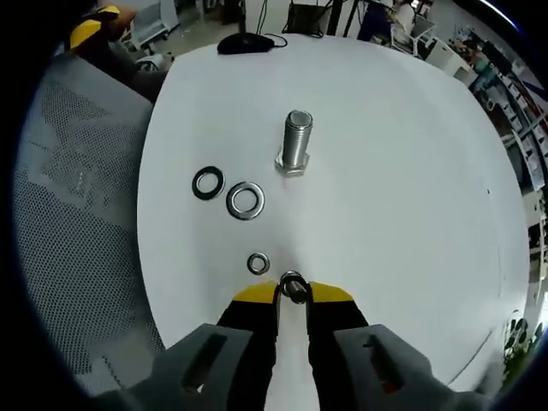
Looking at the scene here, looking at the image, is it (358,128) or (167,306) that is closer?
(167,306)

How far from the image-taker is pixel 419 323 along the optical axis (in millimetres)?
137

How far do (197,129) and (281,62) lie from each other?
193mm

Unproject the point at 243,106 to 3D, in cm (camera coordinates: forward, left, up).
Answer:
(20.4, 5.5, 12.7)

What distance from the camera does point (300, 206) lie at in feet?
0.56

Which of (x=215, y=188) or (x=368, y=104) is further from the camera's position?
(x=368, y=104)

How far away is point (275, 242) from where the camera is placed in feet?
0.52

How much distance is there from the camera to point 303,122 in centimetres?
11.7

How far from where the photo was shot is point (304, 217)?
0.549 feet

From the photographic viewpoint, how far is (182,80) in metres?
0.23

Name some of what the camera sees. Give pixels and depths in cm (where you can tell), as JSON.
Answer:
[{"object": "grey mesh chair", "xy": [77, 205]}, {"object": "white tabletop", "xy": [402, 197], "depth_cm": 18.0}, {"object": "black mouse", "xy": [242, 43]}, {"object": "threaded stud", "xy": [296, 143], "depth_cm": 13.4}, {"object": "small metal washer", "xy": [293, 285], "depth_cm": 12.5}, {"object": "large silver washer", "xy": [245, 200], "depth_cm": 16.8}]

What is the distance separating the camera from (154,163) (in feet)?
0.58

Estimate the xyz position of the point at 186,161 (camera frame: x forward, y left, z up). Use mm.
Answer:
(178, 113, 49)

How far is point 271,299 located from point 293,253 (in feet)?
0.23

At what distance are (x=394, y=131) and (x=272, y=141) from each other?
0.570 ft

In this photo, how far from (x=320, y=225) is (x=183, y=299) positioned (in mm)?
153

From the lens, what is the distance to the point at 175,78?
0.23 m

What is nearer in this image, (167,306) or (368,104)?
(167,306)
